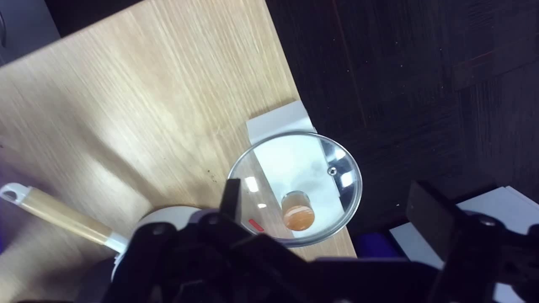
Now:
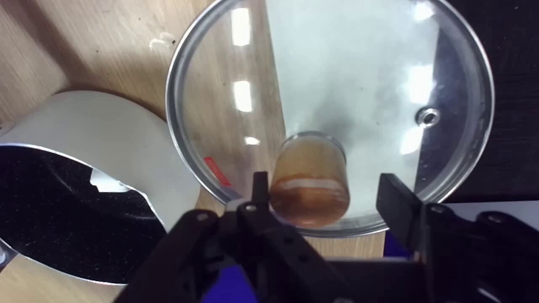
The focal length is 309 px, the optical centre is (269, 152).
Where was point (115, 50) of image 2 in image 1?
[178, 183]
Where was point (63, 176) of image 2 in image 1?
hidden
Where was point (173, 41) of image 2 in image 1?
[208, 170]
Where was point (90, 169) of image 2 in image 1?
hidden
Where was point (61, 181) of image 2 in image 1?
hidden
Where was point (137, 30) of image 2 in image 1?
[189, 170]
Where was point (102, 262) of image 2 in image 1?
out of view
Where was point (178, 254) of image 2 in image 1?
on the gripper
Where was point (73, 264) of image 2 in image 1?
out of view
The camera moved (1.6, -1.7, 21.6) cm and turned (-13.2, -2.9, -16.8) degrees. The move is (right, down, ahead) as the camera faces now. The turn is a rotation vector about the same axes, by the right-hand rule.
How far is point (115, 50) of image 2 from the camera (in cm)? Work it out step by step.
In image 1: (178, 183)
Lens distortion: small
Without the rotation = (178, 183) rotated by (13.2, 2.9, 16.8) degrees = (199, 87)
Disparity in x = 199 - 115 = 84 px
Pixels from centre = 199 - 269 = -70 px
Depth = (focal length * move right - pixels from centre * move ahead) / disparity = (309 * 1.6 - (-70) * 21.6) / 84 = (494.4 - (-1512)) / 84 = 2006.4 / 84 = 23.9 cm
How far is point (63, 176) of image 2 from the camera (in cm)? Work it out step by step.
In image 1: hidden, so can't triangulate
Depth by eye ~ 32.5 cm
